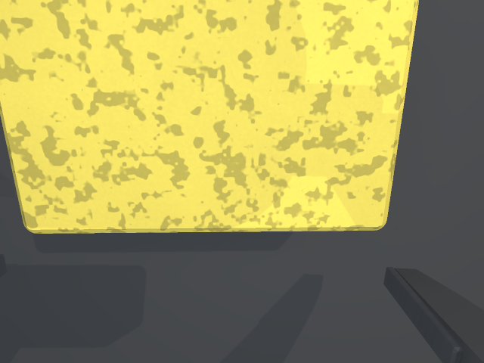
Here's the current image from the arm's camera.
> What offset, measured in the gripper's frame, separates the fingertips from the sponge at column 203, row 113? Use cm. A rough figure will do. Use a full sentence.
For the tool tip to get to the sponge at column 203, row 113, move it 0 cm right, 4 cm up and 1 cm back.
> left or right of the gripper, the spot at column 10, row 283? Use a full sentence.
Measured against the claw, the spot at column 10, row 283 lies left.
> quick check: the spot at column 25, row 335 left or right of the tool tip
Use a full sentence.
From the hand's current position, the spot at column 25, row 335 is to the left.
> Am I, at my fingertips, closer than 9 cm to the spot at column 333, row 299?
yes
> Along the gripper's forward direction, how far do the fingertips have left to the spot at column 10, row 283? Use cm. A rough figure will do. Use a full sentence.
The gripper's remaining advance to be level with the spot at column 10, row 283 is 3 cm.
> what's the forward distance to the spot at column 25, row 335 from the fingertips along the approach axis
Use cm. A rough figure will do. Use a full sentence.
The spot at column 25, row 335 lies ahead of the gripper tips, along the gripper axis, by 3 cm.
